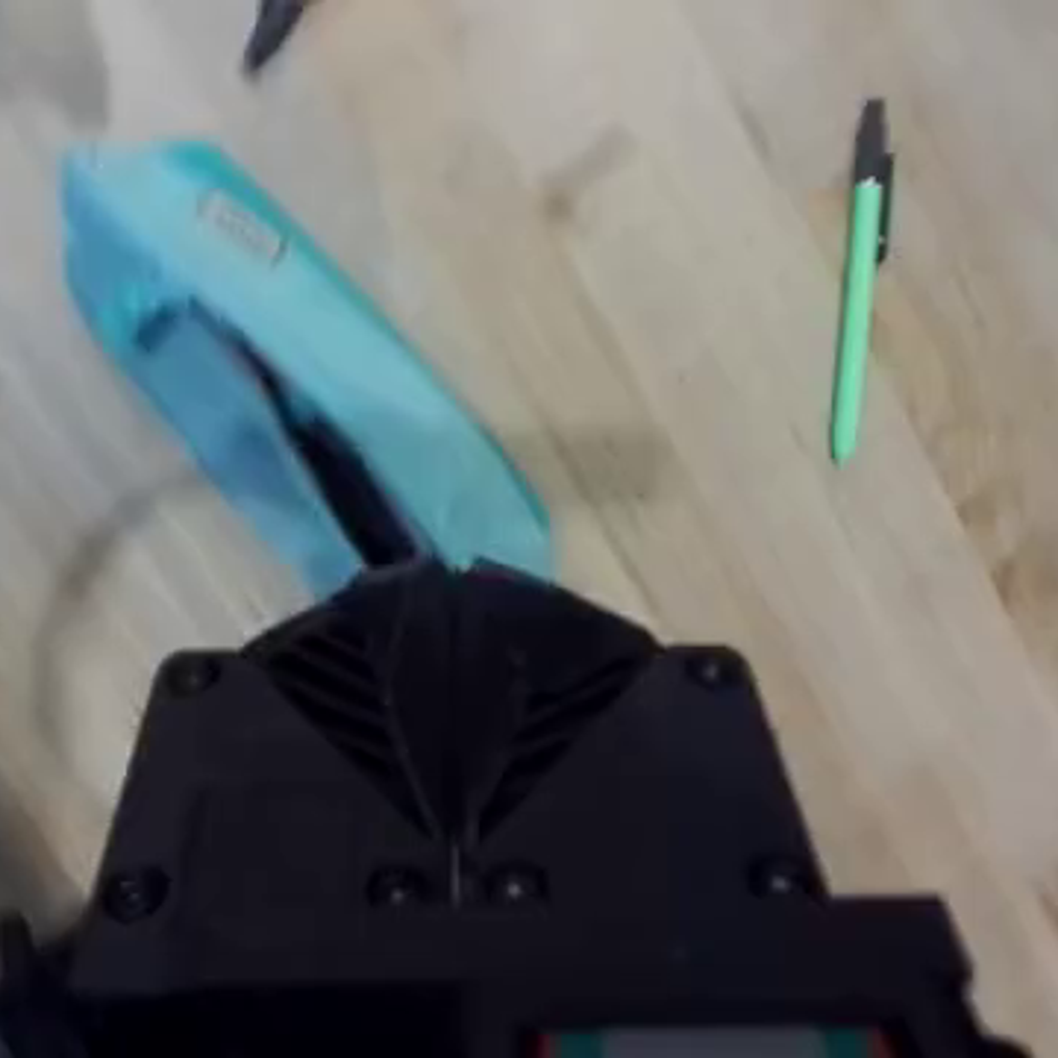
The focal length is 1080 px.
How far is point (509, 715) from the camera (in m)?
0.162
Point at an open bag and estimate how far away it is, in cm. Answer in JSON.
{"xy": [292, 374], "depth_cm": 33.8}
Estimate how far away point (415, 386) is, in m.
0.380
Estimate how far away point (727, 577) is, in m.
0.451
